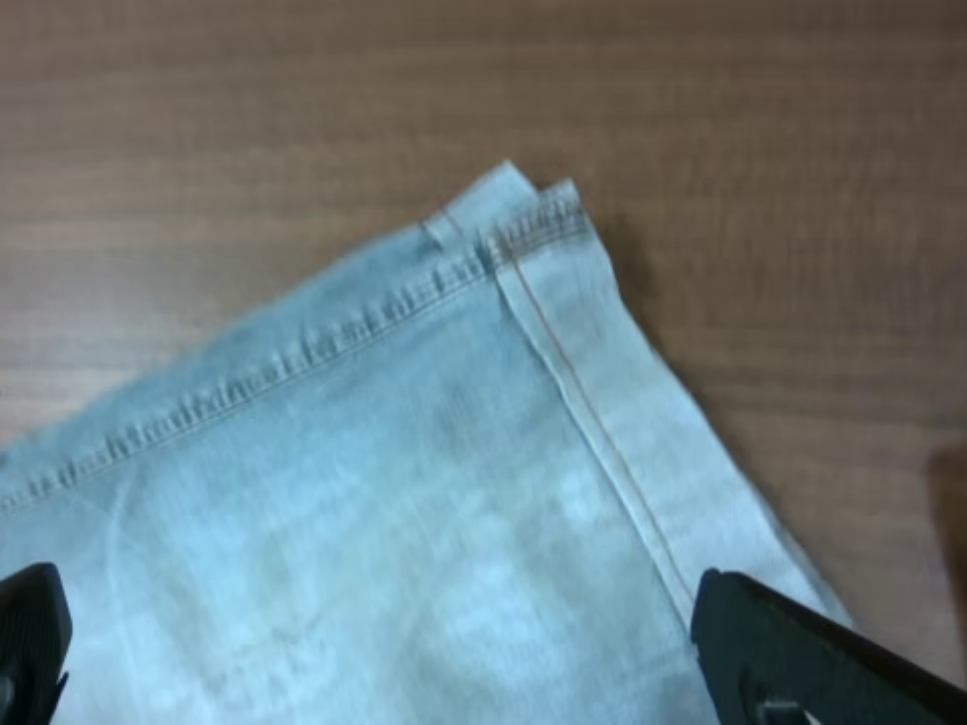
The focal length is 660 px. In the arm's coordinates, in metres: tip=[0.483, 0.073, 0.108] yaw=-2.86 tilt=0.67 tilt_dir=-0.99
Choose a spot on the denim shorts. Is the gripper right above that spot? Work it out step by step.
Denim shorts: pixel (385, 520)
Spot straight below the gripper: (479, 547)
Offset right in the picture ≈ -0.031 m
Offset up in the picture ≈ 0.008 m
Picture right, in the arm's axes = (cos(yaw), sin(yaw)) = (cos(-2.86), sin(-2.86)) = (-0.961, -0.278)
Picture up, in the arm's axes = (-sin(yaw), cos(yaw)) = (0.278, -0.961)
Move = offset right × picture right + offset up × picture up = -0.031 × (-0.961, -0.278) + 0.008 × (0.278, -0.961) = (0.032, 0.001) m
New position = tip + move = (0.483, 0.073) + (0.032, 0.001) = (0.515, 0.074) m
Distance to move = √(0.032² + 0.001²) = 0.032 m
Lined up (within 0.02 m)? 0.032 ≥ 0.02, so no
